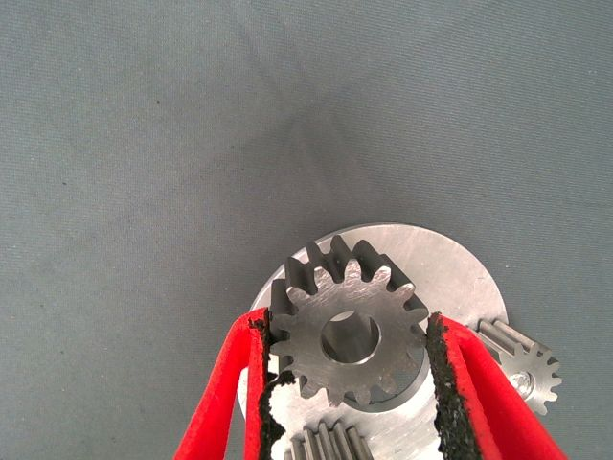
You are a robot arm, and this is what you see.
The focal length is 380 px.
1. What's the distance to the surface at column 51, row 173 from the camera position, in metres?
Around 0.151 metres.
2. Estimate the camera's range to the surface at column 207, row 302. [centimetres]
The depth is 17.1 centimetres.
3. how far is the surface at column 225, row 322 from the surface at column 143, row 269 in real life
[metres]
Around 0.044 metres.
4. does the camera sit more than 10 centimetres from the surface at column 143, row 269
yes
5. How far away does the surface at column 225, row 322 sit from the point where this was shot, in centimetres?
Approximately 17.4 centimetres.
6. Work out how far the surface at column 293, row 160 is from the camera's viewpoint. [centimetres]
Roughly 16.5 centimetres from the viewpoint.
